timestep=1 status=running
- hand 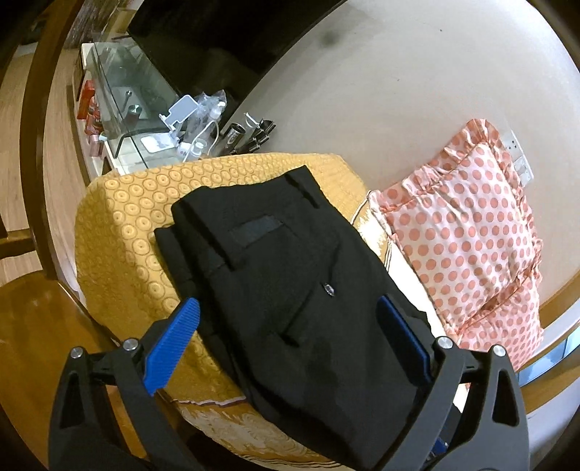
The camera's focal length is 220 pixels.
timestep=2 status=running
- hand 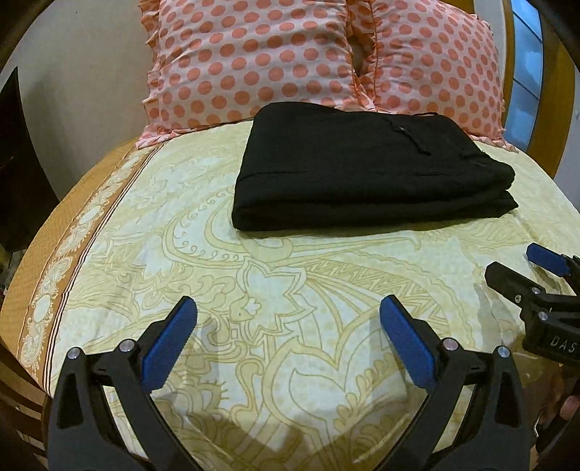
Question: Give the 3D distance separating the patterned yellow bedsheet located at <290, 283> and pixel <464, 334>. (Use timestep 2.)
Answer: roughly 5 in

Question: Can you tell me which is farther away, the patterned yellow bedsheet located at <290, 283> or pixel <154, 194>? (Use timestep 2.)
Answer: pixel <154, 194>

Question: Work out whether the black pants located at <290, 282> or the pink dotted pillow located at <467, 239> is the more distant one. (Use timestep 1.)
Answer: the pink dotted pillow

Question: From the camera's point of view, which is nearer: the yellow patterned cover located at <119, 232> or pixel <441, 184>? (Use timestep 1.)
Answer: the yellow patterned cover located at <119, 232>

